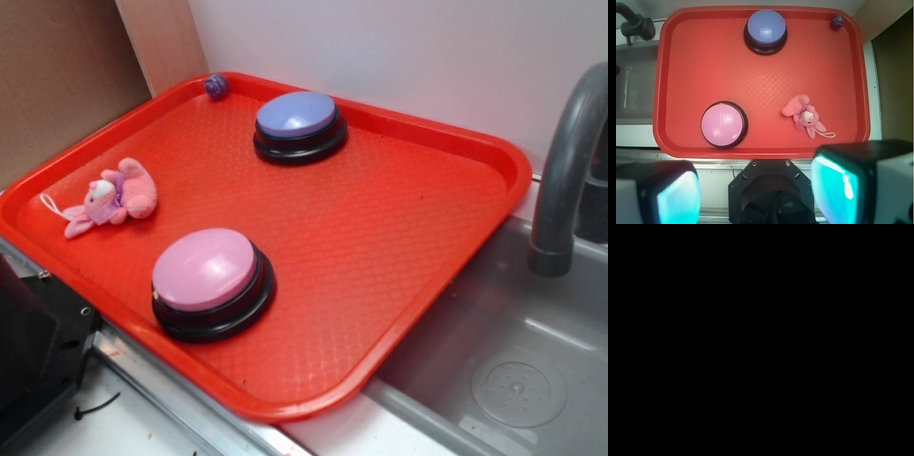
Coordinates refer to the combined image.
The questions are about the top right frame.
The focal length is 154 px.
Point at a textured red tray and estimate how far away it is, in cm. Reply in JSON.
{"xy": [686, 60], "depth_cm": 30.3}
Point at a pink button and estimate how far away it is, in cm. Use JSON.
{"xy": [724, 124], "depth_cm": 25.8}
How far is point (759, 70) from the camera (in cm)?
30.3
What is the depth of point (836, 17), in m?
0.303
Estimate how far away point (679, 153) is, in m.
0.274
